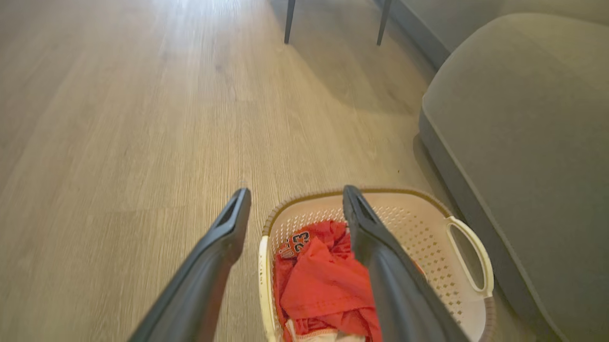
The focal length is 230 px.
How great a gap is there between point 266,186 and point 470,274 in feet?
1.28

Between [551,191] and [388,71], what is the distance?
677 mm

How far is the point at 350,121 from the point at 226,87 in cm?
38.6

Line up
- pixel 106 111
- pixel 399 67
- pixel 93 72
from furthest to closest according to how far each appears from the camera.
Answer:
1. pixel 399 67
2. pixel 93 72
3. pixel 106 111

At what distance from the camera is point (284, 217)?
1.153 feet

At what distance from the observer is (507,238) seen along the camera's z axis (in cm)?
38.4

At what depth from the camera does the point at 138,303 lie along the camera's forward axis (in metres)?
0.36

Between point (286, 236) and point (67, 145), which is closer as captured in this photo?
point (286, 236)

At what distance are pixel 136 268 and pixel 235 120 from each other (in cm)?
39.4

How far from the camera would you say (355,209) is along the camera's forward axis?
0.289ft

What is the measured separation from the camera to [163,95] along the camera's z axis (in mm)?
649

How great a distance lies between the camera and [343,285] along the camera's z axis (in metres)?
0.34

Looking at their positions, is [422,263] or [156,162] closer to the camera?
[422,263]

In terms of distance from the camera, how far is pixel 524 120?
0.35m

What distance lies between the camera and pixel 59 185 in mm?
462

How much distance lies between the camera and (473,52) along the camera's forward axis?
437 mm

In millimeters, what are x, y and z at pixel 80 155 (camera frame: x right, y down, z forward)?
(-503, -18, 509)

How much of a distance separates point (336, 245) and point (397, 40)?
1014 millimetres

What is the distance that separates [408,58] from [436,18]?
16.9 centimetres

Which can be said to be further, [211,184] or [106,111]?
[106,111]

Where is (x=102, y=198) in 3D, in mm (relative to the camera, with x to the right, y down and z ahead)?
(-406, 71, 459)

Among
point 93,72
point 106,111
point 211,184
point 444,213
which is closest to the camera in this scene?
point 444,213

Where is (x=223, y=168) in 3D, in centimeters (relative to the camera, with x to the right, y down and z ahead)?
(-18.3, 1.1, 53.6)
